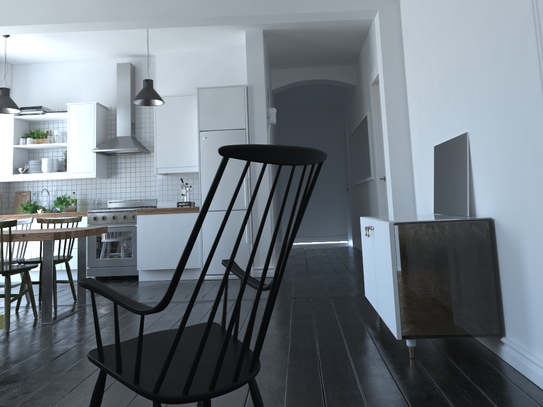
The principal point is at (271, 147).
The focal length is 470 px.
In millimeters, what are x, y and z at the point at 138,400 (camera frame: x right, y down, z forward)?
(-599, 1143, 2107)

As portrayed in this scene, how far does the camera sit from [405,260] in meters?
6.97

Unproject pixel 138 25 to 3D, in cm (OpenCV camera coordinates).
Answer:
(-133, -123, 469)

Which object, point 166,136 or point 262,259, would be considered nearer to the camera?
point 262,259

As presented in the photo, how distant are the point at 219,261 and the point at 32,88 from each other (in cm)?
391

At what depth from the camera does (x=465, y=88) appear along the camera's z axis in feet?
9.27

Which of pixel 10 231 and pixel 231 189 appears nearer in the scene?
pixel 10 231

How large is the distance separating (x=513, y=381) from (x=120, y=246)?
4813 millimetres

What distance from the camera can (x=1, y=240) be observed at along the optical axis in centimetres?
358

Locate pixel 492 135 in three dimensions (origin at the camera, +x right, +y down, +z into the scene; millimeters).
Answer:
(1172, -63, 2472)

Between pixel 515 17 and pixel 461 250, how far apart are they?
6.30 meters

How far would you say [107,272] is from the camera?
586 cm

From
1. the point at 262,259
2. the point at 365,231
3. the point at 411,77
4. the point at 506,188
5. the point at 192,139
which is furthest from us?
the point at 192,139

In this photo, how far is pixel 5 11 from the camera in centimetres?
465

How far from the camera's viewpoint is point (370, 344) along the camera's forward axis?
9.18 feet

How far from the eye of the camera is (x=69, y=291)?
517 centimetres

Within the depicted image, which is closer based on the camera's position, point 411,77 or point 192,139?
point 411,77

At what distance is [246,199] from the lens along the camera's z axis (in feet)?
18.5

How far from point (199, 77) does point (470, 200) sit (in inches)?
181

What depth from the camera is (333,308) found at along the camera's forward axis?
3.79 meters

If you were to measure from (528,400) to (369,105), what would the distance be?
483 cm

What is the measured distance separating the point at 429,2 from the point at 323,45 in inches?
130

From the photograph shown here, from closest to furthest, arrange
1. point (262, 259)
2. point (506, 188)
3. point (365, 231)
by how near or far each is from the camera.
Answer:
point (506, 188) < point (365, 231) < point (262, 259)
